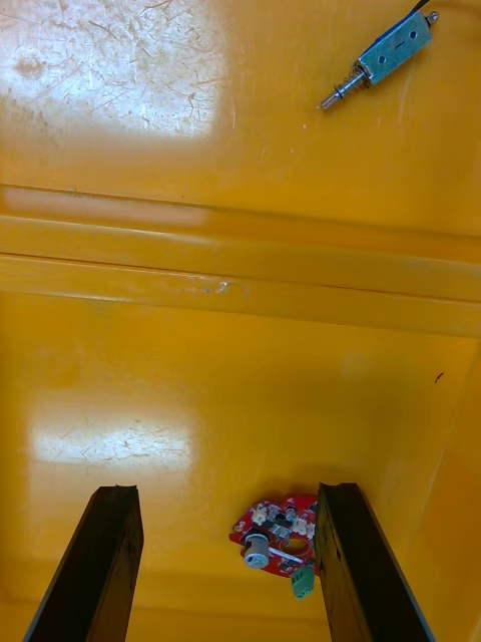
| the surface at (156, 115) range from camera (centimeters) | 19 |
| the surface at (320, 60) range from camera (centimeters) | 18 |
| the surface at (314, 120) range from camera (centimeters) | 19 |
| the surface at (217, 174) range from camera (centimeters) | 20 |
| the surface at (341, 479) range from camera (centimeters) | 26 |
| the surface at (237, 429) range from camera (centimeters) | 25 |
